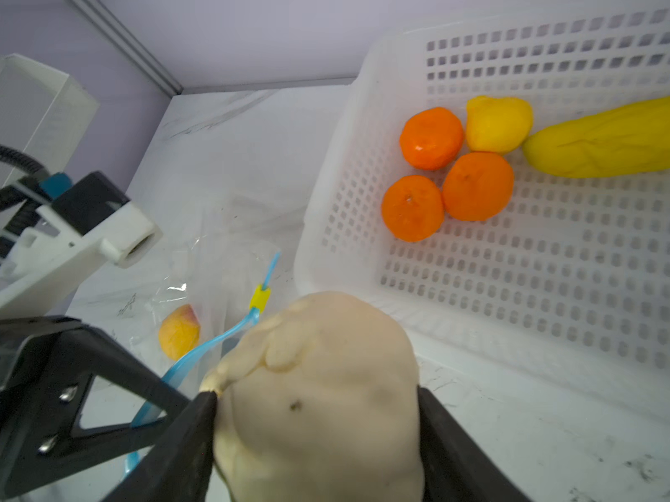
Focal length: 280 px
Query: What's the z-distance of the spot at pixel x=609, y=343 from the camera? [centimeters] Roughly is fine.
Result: Around 23 cm
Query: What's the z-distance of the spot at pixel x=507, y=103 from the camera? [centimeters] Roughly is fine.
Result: Around 26 cm
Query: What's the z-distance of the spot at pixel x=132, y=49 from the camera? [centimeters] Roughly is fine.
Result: Around 54 cm
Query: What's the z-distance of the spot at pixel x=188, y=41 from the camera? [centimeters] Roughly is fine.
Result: Around 49 cm
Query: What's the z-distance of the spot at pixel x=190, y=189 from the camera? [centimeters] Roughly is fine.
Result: Around 48 cm
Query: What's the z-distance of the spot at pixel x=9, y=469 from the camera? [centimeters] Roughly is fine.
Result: Around 11 cm
